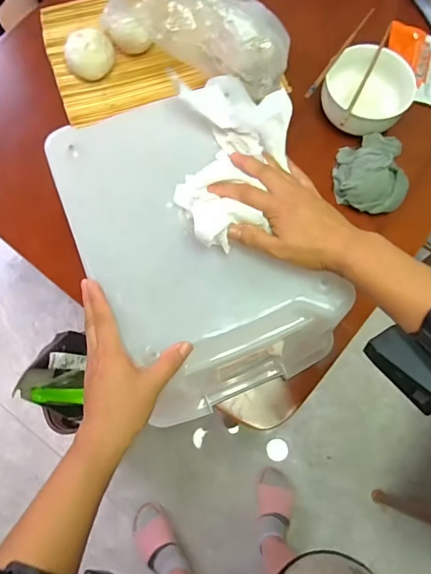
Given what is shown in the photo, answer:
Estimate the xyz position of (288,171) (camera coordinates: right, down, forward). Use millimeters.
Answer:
(81, -127, 487)

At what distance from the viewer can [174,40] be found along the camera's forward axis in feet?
2.213

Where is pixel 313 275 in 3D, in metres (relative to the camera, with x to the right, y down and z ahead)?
(0.104, -0.012, 0.467)

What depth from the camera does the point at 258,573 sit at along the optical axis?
1057 millimetres

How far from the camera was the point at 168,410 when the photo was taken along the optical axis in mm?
611

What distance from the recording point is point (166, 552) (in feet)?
3.847

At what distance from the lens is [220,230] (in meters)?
0.438

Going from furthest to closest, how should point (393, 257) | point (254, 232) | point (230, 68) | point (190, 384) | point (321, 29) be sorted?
1. point (321, 29)
2. point (230, 68)
3. point (190, 384)
4. point (254, 232)
5. point (393, 257)

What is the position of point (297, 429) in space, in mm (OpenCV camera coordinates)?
(243, 425, 1299)

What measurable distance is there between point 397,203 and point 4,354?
46.87 inches

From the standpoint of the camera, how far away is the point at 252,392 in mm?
646

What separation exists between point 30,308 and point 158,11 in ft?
3.297

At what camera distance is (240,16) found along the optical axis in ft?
2.248

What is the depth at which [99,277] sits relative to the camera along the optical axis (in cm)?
47.3

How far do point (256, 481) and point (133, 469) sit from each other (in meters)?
0.360

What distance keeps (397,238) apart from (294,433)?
77.2 cm

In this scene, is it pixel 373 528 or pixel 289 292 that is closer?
pixel 289 292

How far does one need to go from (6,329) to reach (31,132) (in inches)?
32.37

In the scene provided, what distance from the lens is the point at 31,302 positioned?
4.596 feet

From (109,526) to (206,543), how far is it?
0.284 m

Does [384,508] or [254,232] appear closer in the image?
[254,232]

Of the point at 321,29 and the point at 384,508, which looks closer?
the point at 321,29

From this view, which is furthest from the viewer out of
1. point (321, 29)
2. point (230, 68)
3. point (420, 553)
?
point (420, 553)
